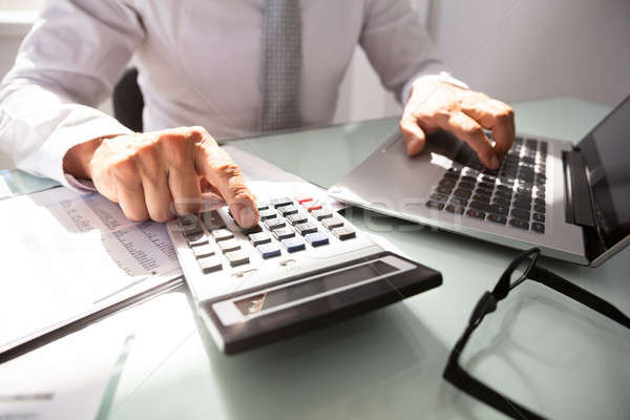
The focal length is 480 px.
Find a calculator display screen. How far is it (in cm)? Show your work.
Position in the image: (312, 288)
Endpoints: (236, 307), (394, 267)
Size in the image = √((394 - 236)² + (307 - 267)²) = 163 px
Physical size ≈ 9.7 cm
Depth = focal length · physical size / size in the image = 480 · 9.7 / 163 = 28.6 cm
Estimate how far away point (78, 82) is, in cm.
58.6
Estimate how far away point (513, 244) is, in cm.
36.5
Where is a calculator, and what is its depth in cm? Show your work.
Position in the image: (287, 270)
Endpoints: (182, 268), (440, 274)
Size in the image = √((440 - 182)² + (274 - 268)²) = 258 px
Physical size ≈ 16.3 cm
Depth = focal length · physical size / size in the image = 480 · 16.3 / 258 = 30.3 cm
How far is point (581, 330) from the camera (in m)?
0.306
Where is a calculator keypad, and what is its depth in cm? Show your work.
Position in the image: (266, 235)
Endpoints: (188, 244), (345, 223)
Size in the image = √((345 - 188)² + (244 - 223)²) = 158 px
Physical size ≈ 11.4 cm
Depth = focal length · physical size / size in the image = 480 · 11.4 / 158 = 34.6 cm
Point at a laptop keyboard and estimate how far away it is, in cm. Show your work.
Position in the image: (499, 188)
Endpoints: (426, 202), (546, 181)
Size in the image = √((546 - 426)² + (202 - 181)²) = 122 px
Physical size ≈ 11.1 cm
Depth = focal length · physical size / size in the image = 480 · 11.1 / 122 = 43.7 cm
